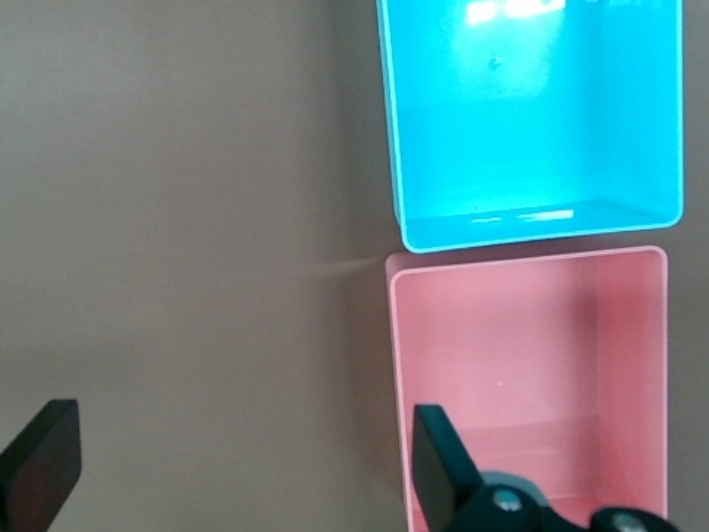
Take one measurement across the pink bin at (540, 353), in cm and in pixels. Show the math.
Physical size ≈ 25.1 cm
Edge pixels: (397, 397), (666, 388)
Size in the image = sqrt((666 - 397)^2 + (397 - 388)^2) = 269 px
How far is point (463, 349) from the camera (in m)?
0.60
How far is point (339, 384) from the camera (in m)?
0.61
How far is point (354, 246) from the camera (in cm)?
59.2
